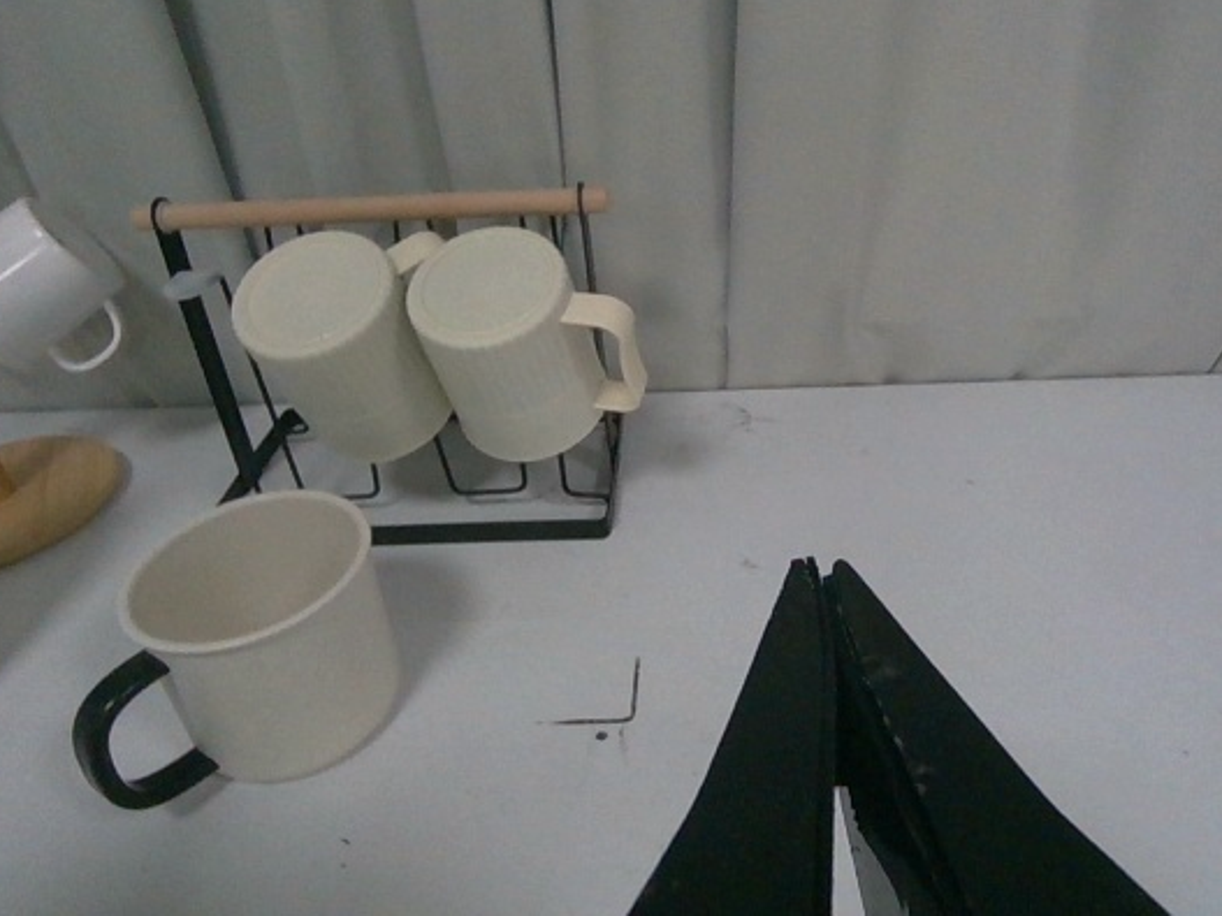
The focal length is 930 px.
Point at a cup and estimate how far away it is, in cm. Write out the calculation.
Pixel: (277, 706)
Endpoints: (199, 520), (250, 779)
Apparent span = sqrt((250 - 199)^2 + (779 - 520)^2) = 264 px
Real span ≈ 10.9 cm
Distance from the camera = focal length * real span / apparent span = 930 * 10.9 / 264 = 38.4 cm
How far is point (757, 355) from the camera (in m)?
0.623
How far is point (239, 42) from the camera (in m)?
0.495
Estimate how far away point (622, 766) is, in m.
0.386
